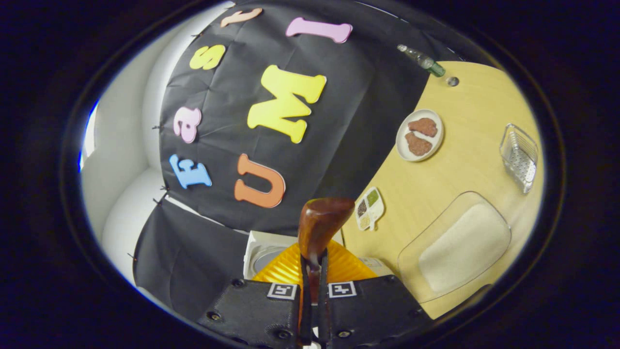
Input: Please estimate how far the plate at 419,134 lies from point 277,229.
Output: Approx. 875 mm.
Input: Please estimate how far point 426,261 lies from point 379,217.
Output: Approx. 280 mm.
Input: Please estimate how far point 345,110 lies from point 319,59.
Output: Approx. 282 mm.
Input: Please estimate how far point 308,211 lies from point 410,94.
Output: Approx. 720 mm.
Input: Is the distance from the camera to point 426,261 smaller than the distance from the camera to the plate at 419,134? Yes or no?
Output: Yes.
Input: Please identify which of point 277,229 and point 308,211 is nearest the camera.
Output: Point 308,211.
